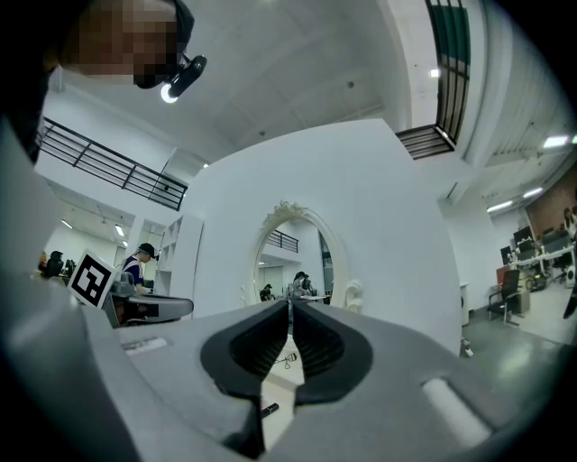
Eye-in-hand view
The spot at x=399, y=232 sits 16.6 in from the camera.
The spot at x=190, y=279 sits 45.4 in from the camera.
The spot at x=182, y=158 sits 141.3 in from the camera.
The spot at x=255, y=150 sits 50.7 in from the camera.
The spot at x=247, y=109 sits 124.6 in from the camera.
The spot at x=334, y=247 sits 20.4 in from the camera.
